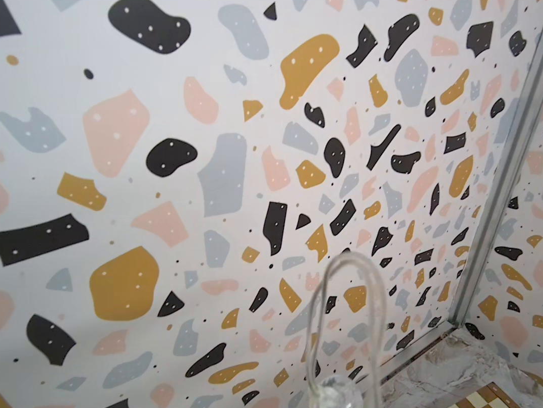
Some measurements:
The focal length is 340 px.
- nearer to lens (pixel 161,379 / pixel 6,372): pixel 6,372
- pixel 305,28 depth (from camera) (metres): 0.317
- pixel 490,177 camera distance (metres): 0.606
- sensor-to-pixel 355,170 distance (metres): 0.411
- point-to-point distance pixel 355,170–pixel 6,372 (metres): 0.363
- pixel 173,5 z distance from camera (metres): 0.256
- pixel 535,60 z-depth (metres): 0.508
